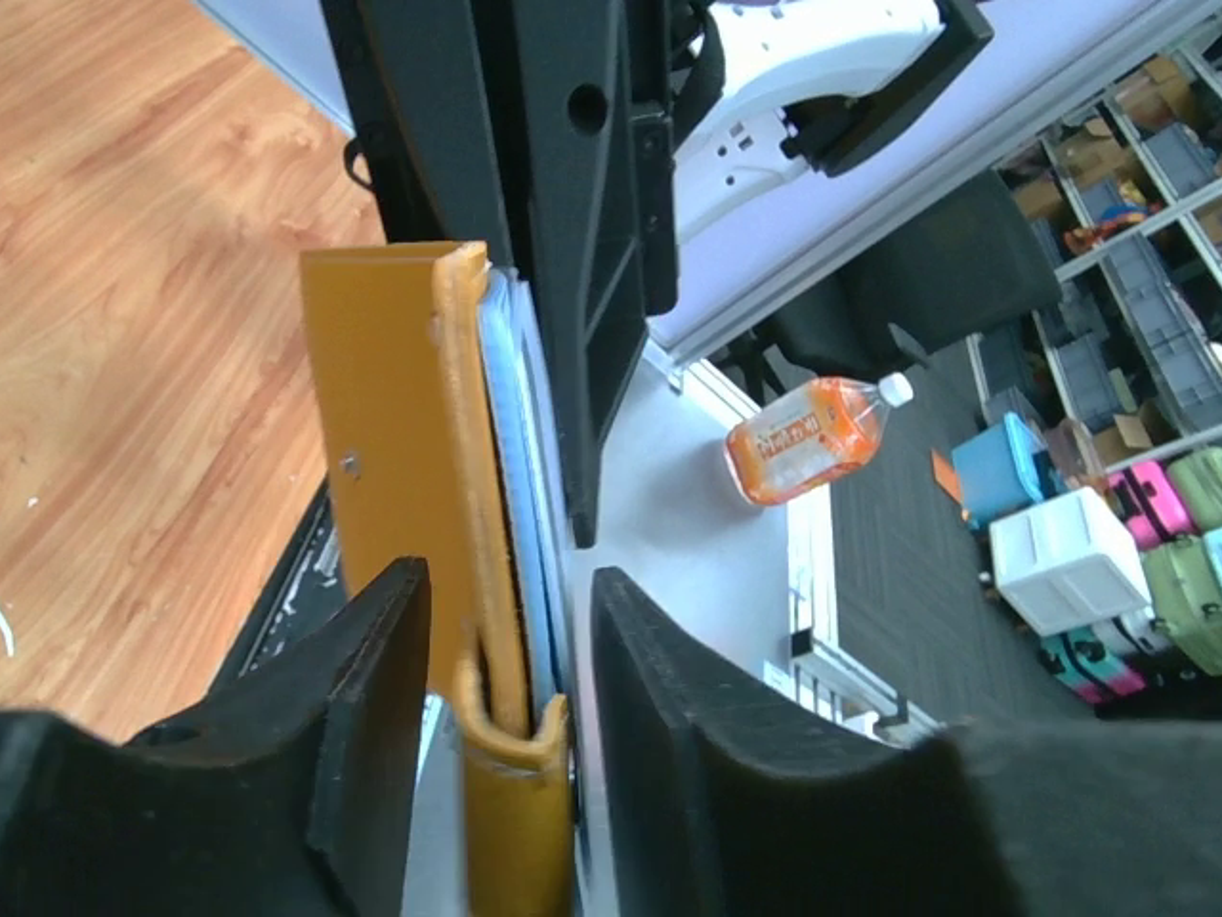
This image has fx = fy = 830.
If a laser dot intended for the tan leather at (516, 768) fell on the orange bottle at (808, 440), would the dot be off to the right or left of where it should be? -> right
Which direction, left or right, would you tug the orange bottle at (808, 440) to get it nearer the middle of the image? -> left
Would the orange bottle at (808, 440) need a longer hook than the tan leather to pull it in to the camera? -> yes
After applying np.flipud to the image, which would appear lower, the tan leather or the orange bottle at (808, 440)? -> the orange bottle
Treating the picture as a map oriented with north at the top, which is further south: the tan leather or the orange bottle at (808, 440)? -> the tan leather
